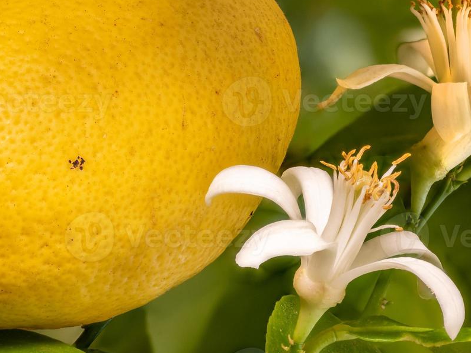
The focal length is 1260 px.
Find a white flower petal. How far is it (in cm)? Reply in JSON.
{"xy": [429, 280], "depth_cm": 21.1}
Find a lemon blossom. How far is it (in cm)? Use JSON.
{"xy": [335, 234], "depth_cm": 21.8}
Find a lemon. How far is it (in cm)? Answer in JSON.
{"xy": [69, 130], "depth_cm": 20.2}
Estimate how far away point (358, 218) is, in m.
0.23
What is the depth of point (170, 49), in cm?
21.0
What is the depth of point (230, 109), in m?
0.21
